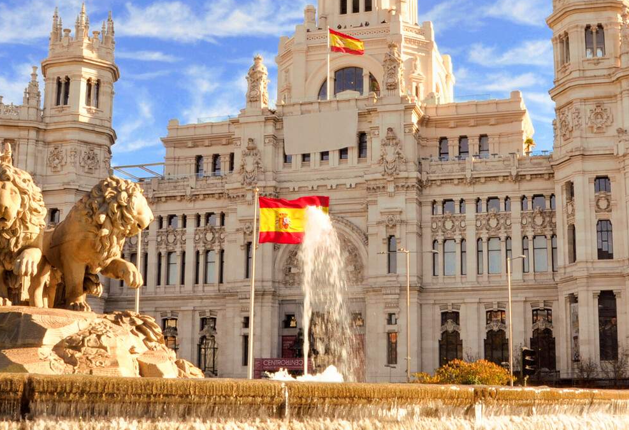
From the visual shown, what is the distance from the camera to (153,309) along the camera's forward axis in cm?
7149

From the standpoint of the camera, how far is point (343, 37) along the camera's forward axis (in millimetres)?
63048

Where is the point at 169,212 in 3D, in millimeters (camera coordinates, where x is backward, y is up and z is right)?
(-72291, 198, -11616)

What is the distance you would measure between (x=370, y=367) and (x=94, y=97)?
32.5 m

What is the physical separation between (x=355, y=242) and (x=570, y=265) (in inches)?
628

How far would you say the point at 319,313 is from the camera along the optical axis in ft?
220

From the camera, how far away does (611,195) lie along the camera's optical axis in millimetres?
59029

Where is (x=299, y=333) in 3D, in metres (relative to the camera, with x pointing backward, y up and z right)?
(-67.09, -8.89, -1.09)

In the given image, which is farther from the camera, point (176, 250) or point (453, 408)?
point (176, 250)

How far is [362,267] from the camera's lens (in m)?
66.7

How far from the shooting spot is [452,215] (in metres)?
66.2

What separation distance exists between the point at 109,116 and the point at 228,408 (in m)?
68.0

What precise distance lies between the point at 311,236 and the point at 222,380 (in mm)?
38930

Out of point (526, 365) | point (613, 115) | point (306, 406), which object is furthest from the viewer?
point (613, 115)

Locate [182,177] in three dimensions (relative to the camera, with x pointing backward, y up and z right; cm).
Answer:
(-7355, 307, -1078)

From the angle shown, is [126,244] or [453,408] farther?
[126,244]

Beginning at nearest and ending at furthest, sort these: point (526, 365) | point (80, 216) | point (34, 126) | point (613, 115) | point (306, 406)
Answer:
point (306, 406) < point (80, 216) < point (526, 365) < point (613, 115) < point (34, 126)

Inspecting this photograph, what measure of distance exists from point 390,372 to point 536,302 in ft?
37.7

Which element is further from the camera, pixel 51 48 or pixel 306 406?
pixel 51 48

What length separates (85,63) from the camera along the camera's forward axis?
73367 millimetres

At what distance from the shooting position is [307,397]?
10.1 m

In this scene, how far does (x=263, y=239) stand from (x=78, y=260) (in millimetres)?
28642

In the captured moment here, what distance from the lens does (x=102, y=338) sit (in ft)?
38.4
